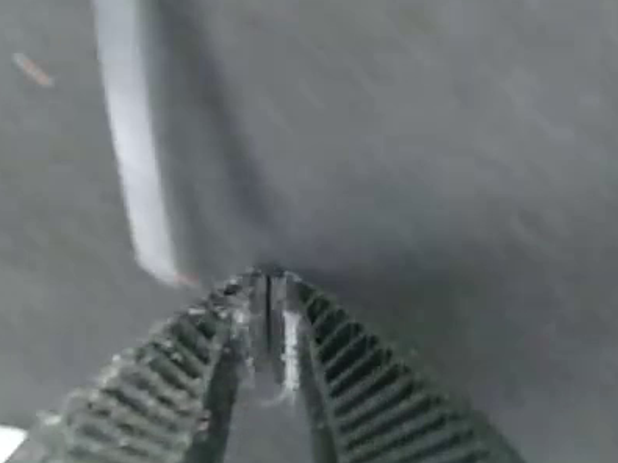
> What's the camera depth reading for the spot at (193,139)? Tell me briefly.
That's 12.2 cm.
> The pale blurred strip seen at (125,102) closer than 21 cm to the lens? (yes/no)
Yes.
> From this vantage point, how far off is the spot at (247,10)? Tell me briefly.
The depth is 11.2 cm.
